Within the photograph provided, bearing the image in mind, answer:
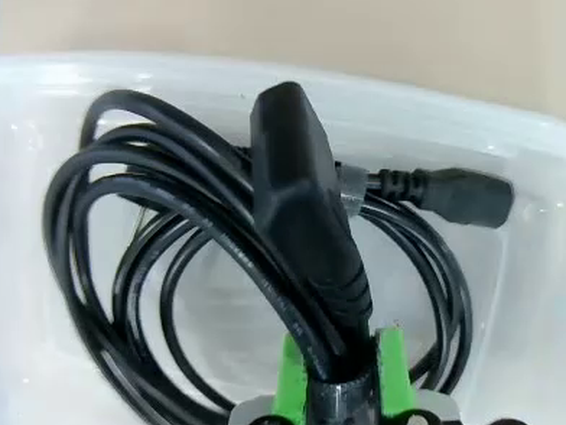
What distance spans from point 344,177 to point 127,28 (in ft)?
0.47

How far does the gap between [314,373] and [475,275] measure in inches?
5.50

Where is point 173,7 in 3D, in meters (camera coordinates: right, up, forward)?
(-0.056, 0.102, 0.246)

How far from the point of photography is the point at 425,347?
0.25 m

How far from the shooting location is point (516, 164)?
0.23 m

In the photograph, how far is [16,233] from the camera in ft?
0.89

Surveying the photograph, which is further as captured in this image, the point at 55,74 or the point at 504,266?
the point at 504,266

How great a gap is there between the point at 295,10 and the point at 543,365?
0.736ft

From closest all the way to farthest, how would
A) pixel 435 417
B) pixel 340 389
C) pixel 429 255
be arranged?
1. pixel 435 417
2. pixel 340 389
3. pixel 429 255

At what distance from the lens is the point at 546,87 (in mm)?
224

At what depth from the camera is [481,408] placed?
258 mm

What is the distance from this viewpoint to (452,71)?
9.08 inches

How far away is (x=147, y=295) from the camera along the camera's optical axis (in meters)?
0.26

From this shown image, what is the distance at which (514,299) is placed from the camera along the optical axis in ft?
0.79

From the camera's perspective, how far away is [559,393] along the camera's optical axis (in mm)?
253

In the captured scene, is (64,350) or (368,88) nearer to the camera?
(368,88)

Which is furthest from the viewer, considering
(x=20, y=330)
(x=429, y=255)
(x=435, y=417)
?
(x=20, y=330)

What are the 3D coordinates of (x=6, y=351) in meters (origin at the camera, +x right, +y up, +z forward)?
(-0.166, -0.079, 0.274)

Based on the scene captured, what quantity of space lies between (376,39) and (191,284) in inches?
5.94

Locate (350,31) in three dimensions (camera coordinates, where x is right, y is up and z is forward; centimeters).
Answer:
(3.0, 8.5, 23.5)

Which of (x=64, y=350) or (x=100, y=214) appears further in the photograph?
(x=64, y=350)

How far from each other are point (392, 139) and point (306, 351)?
0.14 meters

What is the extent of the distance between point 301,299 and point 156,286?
0.15 metres
